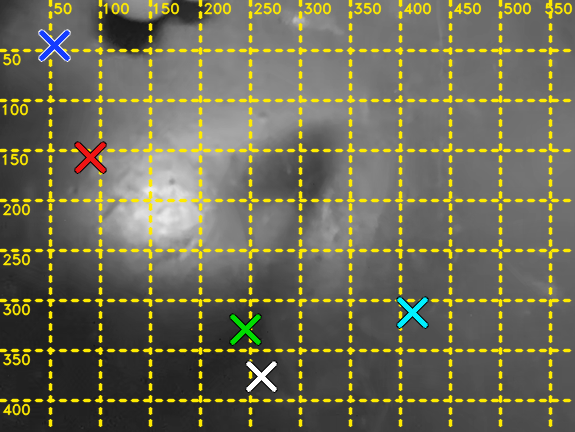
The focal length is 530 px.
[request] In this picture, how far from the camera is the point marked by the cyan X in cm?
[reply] It's roughly 9.8 centimetres from the lens.
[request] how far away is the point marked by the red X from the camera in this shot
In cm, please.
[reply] That's 8.9 centimetres.
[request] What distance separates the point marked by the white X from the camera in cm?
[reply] 8.4 centimetres.
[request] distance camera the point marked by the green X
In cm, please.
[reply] The camera is 8.6 centimetres from the point marked by the green X.
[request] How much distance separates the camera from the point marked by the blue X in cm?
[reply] It's about 9.6 centimetres away.
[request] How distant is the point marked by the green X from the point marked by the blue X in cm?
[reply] Best guess: 5.9 centimetres.
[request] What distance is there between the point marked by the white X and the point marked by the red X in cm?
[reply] roughly 4.3 centimetres
